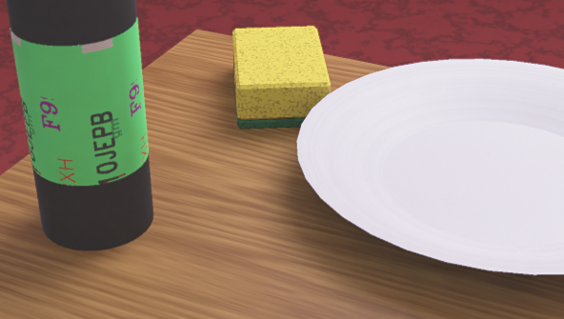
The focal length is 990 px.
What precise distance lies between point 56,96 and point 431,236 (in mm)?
198

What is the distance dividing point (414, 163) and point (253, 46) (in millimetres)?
144

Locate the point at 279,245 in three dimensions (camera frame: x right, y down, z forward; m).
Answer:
(-0.001, 0.044, 0.511)

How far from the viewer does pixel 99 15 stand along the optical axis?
1.460ft

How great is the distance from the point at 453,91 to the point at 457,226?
13.7cm

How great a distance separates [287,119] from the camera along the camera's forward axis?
0.614 metres

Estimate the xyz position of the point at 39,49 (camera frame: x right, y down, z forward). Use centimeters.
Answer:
(-11.1, -5.0, 45.0)

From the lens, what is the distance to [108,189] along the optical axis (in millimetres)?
490

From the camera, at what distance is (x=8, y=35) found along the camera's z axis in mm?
2492

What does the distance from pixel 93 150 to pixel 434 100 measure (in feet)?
0.793

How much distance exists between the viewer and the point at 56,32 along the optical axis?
443 millimetres

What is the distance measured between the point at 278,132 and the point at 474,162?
12.1 centimetres

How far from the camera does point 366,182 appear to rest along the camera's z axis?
548mm

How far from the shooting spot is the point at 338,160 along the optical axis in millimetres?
557

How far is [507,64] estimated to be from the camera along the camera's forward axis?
2.107 feet

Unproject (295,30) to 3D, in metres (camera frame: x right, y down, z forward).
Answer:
(0.009, -0.087, 0.670)

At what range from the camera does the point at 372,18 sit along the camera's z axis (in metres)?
2.580
